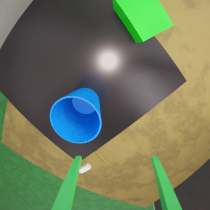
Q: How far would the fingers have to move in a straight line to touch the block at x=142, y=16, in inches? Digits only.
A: 7
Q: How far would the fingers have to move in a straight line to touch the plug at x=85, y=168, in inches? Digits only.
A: 12
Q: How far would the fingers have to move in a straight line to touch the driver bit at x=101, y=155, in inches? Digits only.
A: 11
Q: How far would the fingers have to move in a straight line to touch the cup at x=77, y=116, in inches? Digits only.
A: 8
